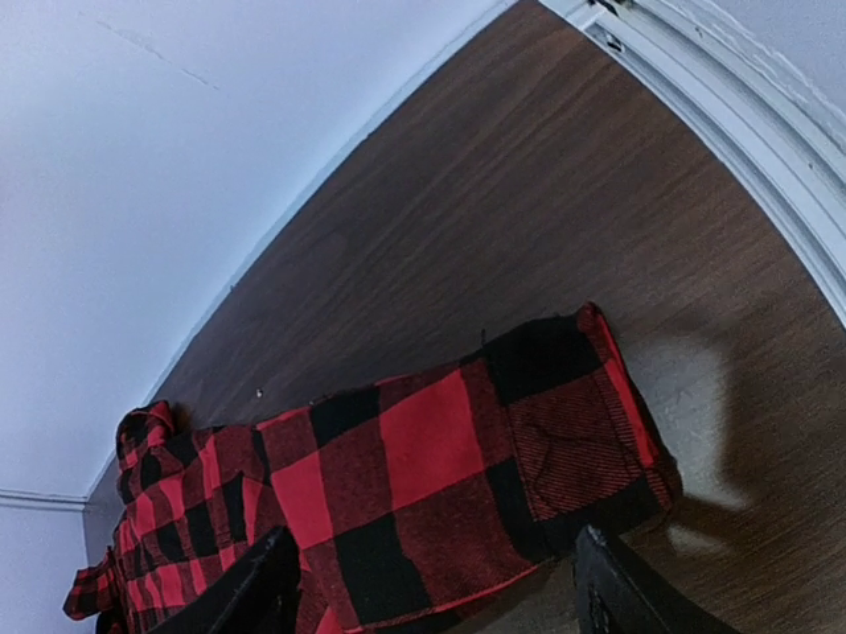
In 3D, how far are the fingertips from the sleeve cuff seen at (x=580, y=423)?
0.062 meters
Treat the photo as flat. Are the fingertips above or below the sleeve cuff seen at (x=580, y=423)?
below
